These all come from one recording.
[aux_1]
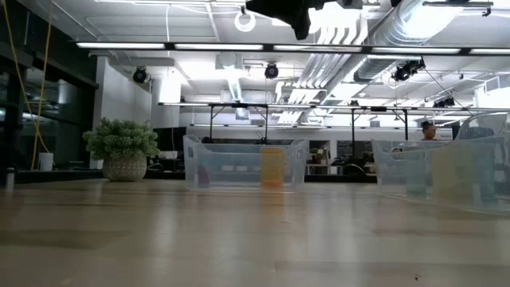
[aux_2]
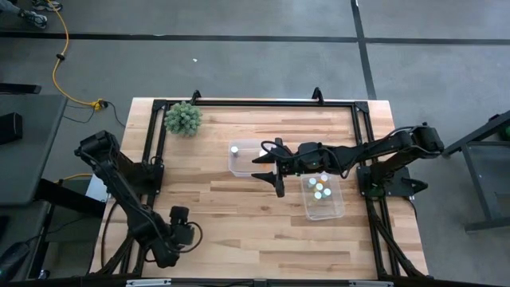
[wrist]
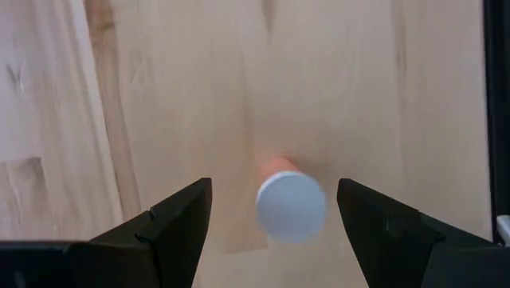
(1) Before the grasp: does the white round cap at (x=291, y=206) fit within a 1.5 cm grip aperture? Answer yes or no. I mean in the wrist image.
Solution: no
